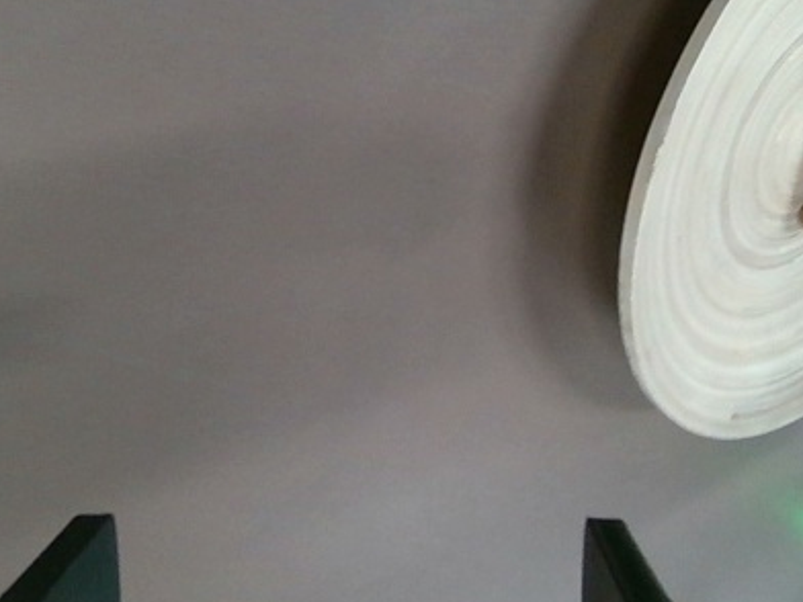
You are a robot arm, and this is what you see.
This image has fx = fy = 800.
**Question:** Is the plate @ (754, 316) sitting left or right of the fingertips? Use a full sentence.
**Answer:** From the hand's current position, the plate @ (754, 316) is to the right.

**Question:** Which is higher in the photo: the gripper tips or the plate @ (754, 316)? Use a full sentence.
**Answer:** In the photo, the plate @ (754, 316) appears higher than the gripper tips.

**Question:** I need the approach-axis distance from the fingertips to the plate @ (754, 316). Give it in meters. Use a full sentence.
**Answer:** The remaining forward travel before the fingers are even with the plate @ (754, 316) is 0.257m.

